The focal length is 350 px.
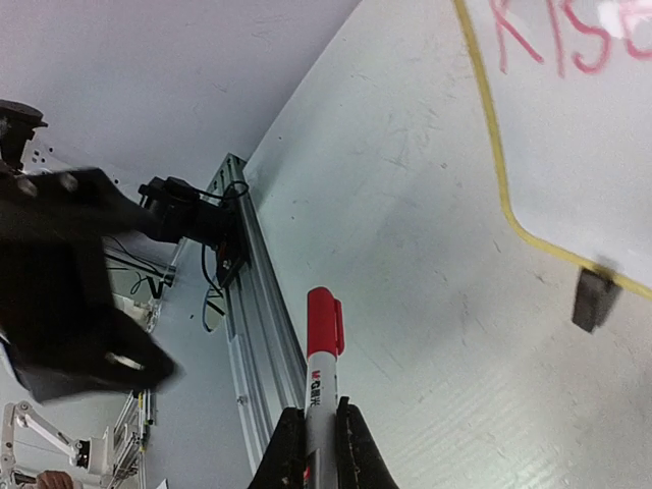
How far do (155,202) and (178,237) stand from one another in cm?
6.7

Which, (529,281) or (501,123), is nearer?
(501,123)

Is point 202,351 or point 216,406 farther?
point 202,351

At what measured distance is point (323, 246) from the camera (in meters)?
0.350

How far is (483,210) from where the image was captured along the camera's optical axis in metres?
0.213

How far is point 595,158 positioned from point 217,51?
60.6cm

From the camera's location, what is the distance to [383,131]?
0.333 meters

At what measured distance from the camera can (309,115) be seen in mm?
497

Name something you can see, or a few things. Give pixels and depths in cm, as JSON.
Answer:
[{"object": "red-capped marker", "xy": [321, 352], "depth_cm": 12.1}]

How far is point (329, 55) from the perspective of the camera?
53.2 centimetres

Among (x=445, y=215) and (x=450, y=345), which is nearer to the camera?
(x=450, y=345)

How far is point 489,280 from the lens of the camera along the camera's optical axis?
0.194 metres

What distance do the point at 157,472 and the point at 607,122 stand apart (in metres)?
0.736

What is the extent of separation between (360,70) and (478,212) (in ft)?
0.973

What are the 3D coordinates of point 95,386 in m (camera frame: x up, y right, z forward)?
(-0.050, -0.079, 0.101)

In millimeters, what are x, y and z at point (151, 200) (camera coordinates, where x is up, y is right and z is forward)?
(63, -222, 432)

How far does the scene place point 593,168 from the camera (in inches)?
4.06

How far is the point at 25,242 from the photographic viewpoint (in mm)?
90
